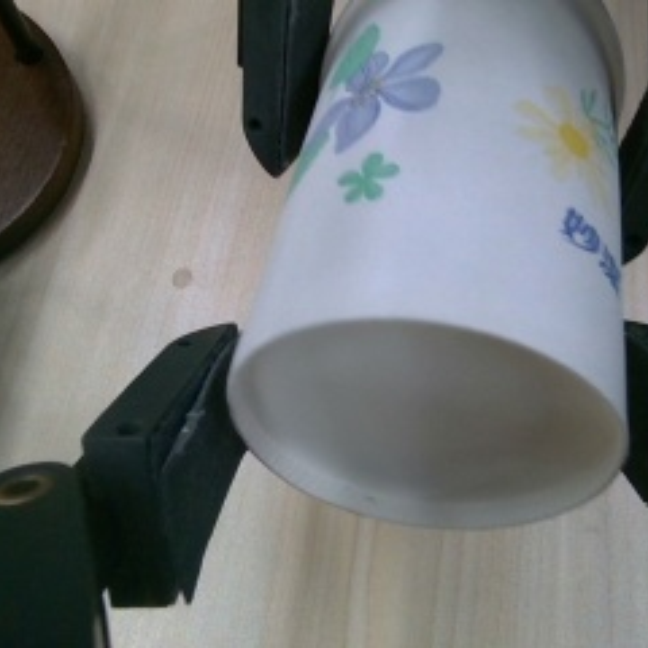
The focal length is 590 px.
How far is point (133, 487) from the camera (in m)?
0.064
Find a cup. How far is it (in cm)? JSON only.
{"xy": [427, 379], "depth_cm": 7.1}
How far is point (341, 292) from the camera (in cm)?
6.6
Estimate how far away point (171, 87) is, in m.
0.198
